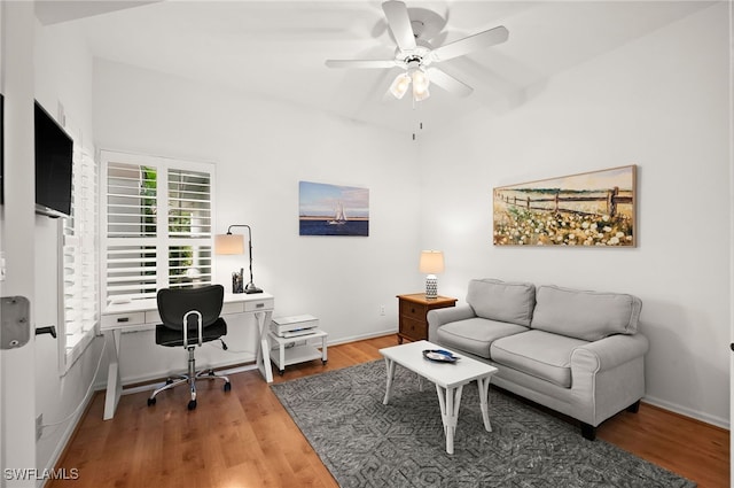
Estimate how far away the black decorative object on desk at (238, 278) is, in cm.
335.5
